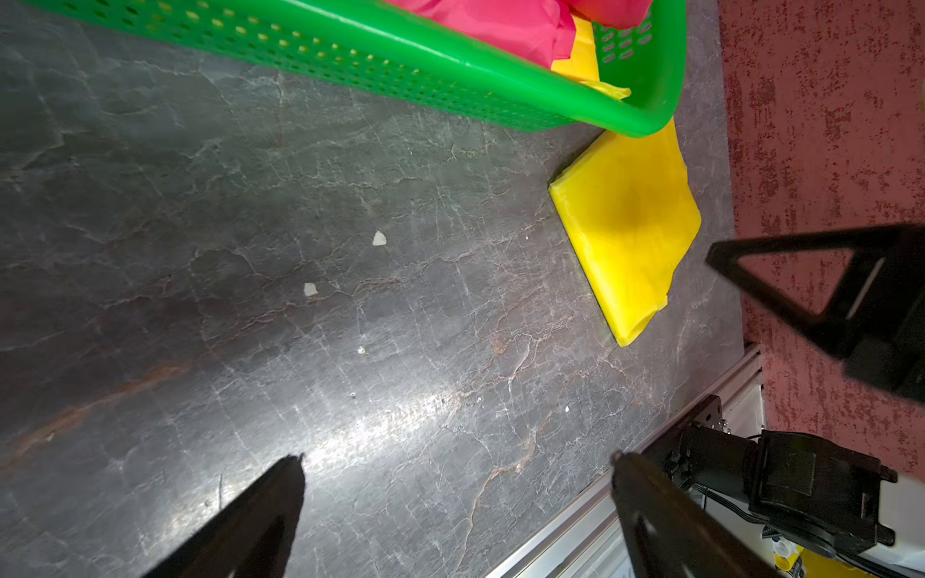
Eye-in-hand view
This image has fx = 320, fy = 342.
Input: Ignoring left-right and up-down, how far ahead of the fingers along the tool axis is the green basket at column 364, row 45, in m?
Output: 0.058
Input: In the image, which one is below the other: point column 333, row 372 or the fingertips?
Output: the fingertips
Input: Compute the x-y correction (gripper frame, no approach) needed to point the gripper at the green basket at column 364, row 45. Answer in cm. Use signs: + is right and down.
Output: (-2.9, -10.5)
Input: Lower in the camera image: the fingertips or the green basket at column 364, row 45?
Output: the fingertips
